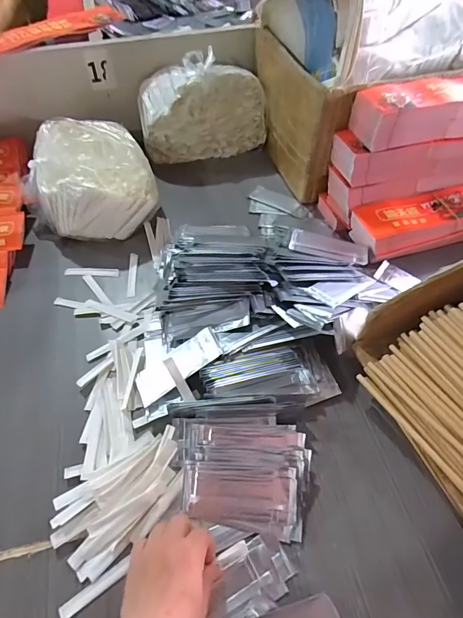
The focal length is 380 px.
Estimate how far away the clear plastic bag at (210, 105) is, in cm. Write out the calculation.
Endpoints: (137, 104), (264, 104)
Real size ≈ 26.2 cm
Size in the image = 264 - 137 = 127 px
Distance = focal length × real size / size in the image = 380 × 26.2 / 127 = 78.4 cm
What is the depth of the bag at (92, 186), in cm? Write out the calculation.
Endpoints: (25, 184), (157, 184)
Real size ≈ 24.0 cm
Size in the image = 157 - 25 = 132 px
Distance = focal length × real size / size in the image = 380 × 24.0 / 132 = 69.1 cm
